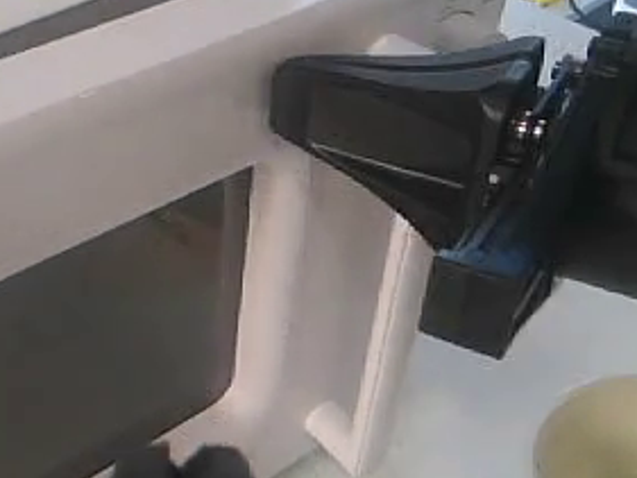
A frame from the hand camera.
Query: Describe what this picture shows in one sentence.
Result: A black robotic gripper is beside the handle of a white appliance with a dark window, with part of a round beige object on a white surface at the lower right.
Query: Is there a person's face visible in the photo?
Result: No, there is no face in view.
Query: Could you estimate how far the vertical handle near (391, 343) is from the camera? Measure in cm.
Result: 45.3 centimeters
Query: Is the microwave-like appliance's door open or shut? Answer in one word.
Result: Shut
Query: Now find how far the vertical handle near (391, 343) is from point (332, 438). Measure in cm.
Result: 6.3 centimeters
